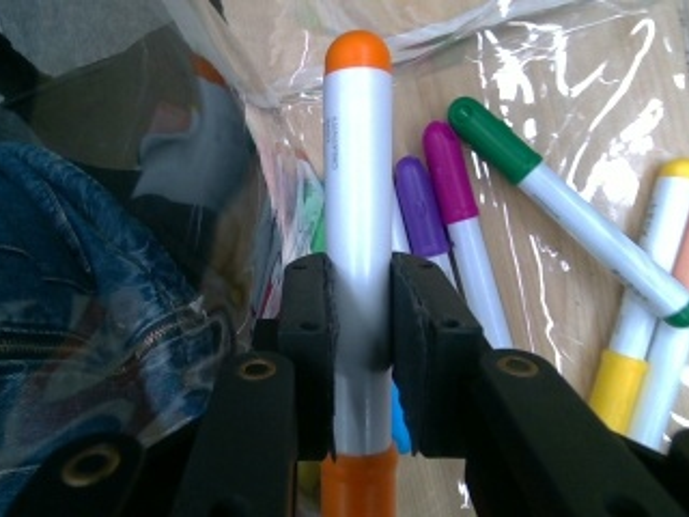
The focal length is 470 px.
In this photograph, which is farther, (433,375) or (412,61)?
(412,61)

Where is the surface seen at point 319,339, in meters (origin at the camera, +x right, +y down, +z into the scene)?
(-0.004, 0.013, 0.077)

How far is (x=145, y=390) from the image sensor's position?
255 mm

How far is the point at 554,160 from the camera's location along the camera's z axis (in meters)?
0.224

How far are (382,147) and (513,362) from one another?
56 mm

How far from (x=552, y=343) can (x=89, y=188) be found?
0.289 metres

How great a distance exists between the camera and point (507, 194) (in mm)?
226

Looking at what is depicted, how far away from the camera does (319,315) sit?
8.2 cm

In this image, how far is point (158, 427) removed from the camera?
252 mm

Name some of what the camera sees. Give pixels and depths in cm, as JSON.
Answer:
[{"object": "orange-capped white marker", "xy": [358, 194], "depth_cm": 10.6}, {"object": "denim sleeve", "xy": [24, 324], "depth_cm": 21.1}]

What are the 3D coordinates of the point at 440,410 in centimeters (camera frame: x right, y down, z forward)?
(1.6, 2.5, 7.7)

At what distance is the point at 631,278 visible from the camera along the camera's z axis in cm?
20.5

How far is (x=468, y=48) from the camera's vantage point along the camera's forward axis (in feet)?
0.734

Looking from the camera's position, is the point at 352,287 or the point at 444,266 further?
the point at 444,266

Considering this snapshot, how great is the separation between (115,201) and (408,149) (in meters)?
0.192

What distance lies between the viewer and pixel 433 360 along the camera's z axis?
76 mm

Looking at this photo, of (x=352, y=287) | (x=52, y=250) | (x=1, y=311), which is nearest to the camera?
(x=352, y=287)

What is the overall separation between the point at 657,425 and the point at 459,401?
185 mm
